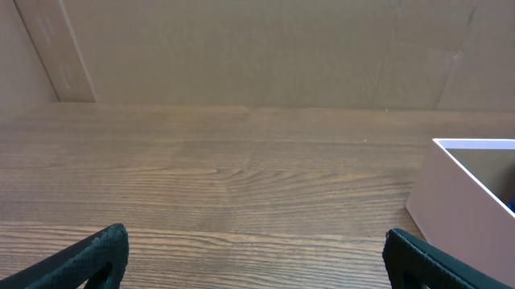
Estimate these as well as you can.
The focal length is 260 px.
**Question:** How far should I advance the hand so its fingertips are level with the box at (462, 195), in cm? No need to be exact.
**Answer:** 12cm

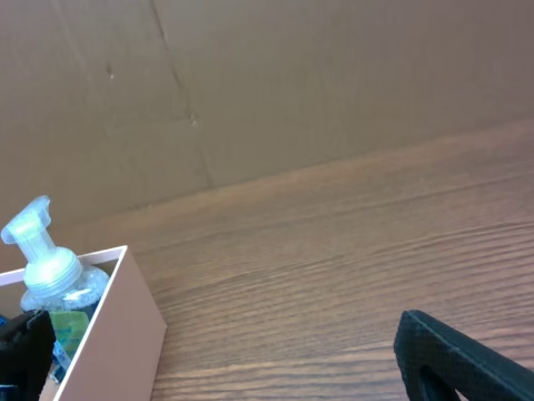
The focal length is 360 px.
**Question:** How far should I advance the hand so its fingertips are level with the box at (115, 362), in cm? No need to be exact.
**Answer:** 12cm

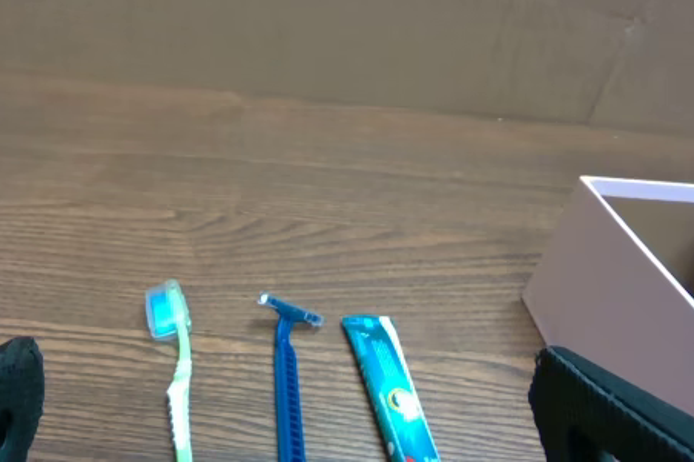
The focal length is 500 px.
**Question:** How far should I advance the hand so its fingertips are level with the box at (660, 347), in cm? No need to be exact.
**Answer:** 10cm

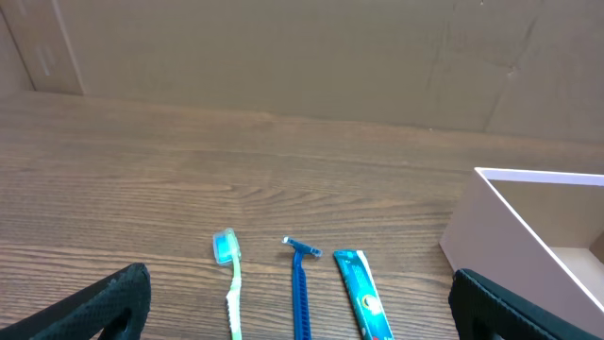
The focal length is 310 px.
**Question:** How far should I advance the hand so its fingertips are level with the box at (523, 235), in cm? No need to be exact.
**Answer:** 12cm

